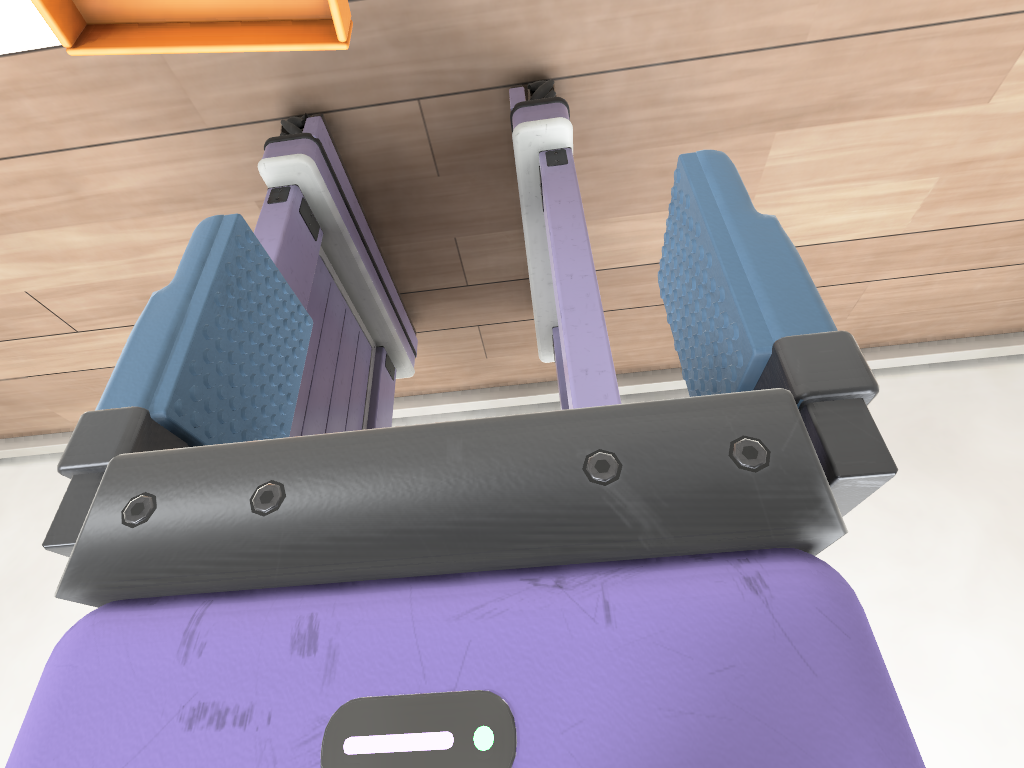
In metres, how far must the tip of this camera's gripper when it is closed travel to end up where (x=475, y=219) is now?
1.234

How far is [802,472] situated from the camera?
0.200 feet

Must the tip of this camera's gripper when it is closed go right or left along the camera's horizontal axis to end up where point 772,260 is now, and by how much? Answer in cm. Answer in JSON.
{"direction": "right", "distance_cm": 5.4}

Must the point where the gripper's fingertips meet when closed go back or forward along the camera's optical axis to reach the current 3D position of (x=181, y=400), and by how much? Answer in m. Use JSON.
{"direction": "back", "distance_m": 0.037}

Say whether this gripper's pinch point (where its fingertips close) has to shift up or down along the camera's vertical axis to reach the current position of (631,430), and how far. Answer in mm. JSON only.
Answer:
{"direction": "down", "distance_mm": 39}

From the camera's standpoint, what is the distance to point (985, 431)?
68.50 inches

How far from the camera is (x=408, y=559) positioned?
0.199ft

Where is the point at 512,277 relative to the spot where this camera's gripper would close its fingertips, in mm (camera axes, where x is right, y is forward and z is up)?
(12, 1347, 270)

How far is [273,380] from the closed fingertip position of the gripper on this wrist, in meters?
0.055

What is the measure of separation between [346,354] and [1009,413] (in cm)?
215.9

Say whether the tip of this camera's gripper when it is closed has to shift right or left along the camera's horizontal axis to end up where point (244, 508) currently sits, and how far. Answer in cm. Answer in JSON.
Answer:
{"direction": "left", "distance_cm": 2.4}

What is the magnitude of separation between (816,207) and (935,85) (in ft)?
1.037

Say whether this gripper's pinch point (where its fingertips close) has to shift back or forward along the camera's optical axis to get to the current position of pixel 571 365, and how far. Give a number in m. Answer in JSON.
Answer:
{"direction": "forward", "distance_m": 0.546}

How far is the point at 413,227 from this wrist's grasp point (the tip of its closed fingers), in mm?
1260

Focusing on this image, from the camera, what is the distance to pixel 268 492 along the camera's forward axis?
67 millimetres

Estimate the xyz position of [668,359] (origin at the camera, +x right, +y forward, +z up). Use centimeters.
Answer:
(56.0, 185.3, 8.8)

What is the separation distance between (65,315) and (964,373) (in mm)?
2956

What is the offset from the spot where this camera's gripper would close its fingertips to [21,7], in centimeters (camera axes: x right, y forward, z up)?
(-25.8, 15.7, 17.3)

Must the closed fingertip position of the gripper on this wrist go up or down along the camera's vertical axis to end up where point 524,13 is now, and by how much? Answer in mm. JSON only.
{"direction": "up", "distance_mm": 630}

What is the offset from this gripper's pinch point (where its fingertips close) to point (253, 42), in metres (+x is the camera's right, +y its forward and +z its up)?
(-0.130, 0.154, 0.152)
